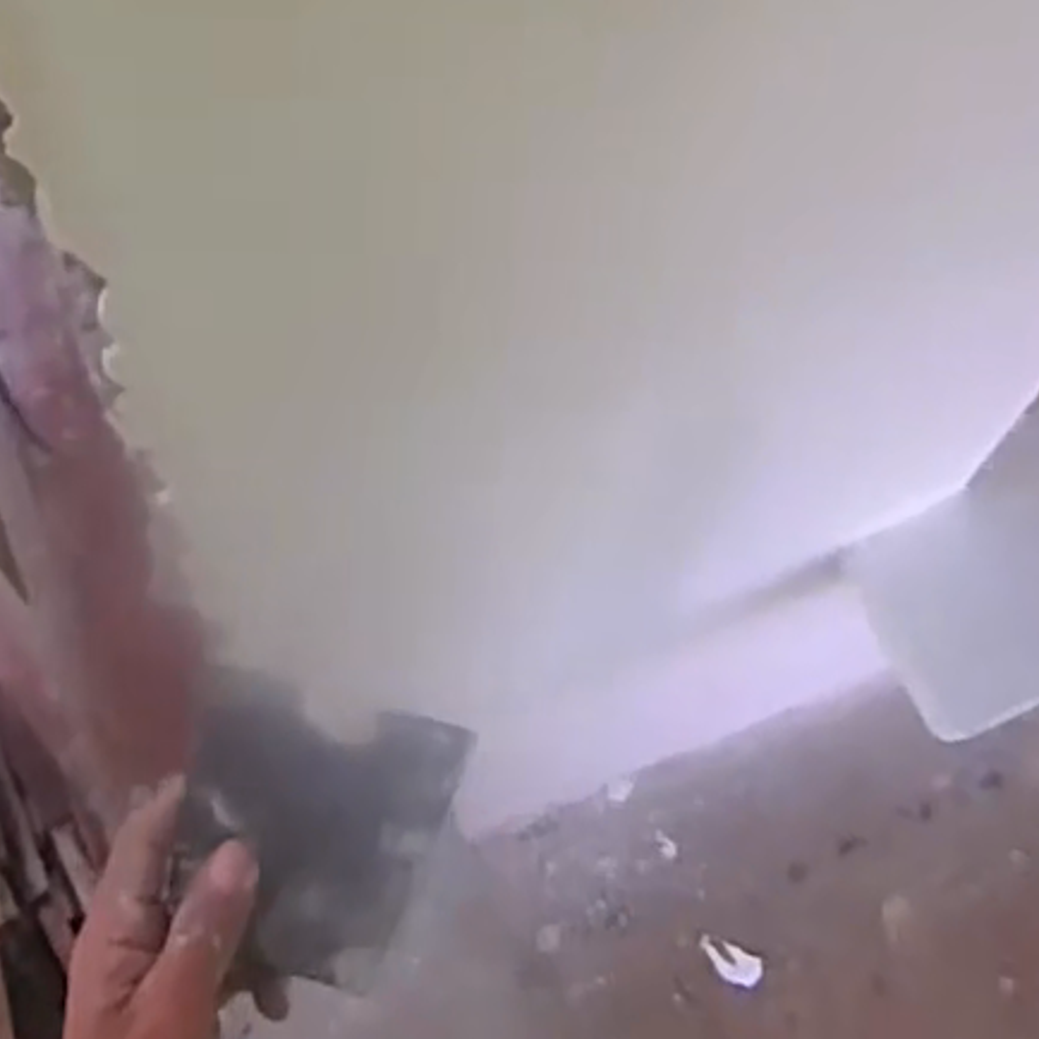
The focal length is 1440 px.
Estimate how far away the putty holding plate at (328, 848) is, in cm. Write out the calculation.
Endpoints: (395, 712), (332, 987)
Physical size ≈ 9.9 cm
Apparent size = √((395 − 332)² + (987 − 712)²) = 282 px
Distance = focal length × physical size / apparent size = 1440 × 9.9 / 282 = 50.6 cm
